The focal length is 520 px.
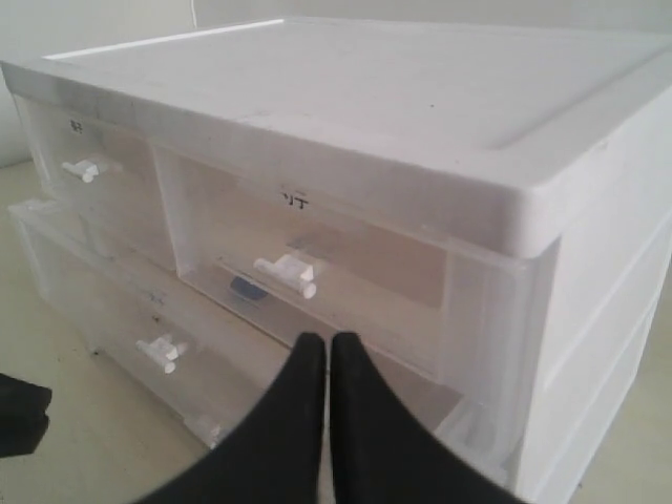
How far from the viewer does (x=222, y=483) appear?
62mm

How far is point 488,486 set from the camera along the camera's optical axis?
6.3 cm

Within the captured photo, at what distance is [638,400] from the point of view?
1.212 feet

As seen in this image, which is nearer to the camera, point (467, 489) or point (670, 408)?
point (467, 489)

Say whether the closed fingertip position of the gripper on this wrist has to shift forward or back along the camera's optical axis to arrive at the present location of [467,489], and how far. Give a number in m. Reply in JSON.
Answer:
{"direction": "back", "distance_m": 0.059}

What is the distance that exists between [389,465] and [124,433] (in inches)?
12.45

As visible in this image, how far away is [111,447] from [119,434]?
10 millimetres

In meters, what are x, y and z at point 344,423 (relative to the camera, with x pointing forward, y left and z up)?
(0.082, -0.002, -0.030)

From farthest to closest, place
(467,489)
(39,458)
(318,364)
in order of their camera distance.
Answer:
1. (39,458)
2. (318,364)
3. (467,489)

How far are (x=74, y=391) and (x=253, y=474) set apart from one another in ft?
1.162

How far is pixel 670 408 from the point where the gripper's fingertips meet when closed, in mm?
350

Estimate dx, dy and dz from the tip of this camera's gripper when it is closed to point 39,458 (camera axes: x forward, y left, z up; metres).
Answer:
(0.194, 0.177, -0.104)

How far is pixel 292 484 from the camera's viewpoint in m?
0.062

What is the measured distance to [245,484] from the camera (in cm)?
6.2

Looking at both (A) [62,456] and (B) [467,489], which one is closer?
(B) [467,489]

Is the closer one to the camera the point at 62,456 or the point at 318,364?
the point at 318,364

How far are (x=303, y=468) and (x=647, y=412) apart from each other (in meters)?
0.379

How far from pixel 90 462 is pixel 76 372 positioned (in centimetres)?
8.7

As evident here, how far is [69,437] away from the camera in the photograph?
1.080 feet

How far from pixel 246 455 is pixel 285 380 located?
23 millimetres

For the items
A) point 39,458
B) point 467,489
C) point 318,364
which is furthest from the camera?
point 39,458

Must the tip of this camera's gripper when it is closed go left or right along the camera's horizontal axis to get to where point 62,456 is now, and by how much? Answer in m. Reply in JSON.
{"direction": "left", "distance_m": 0.164}

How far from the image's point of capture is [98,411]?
349mm

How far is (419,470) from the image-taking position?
66 millimetres

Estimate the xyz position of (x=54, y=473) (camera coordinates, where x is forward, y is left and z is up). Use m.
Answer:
(0.306, 0.164, -0.141)

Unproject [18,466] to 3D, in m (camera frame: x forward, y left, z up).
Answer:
(0.308, 0.187, -0.139)

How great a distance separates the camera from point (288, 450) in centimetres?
7.1
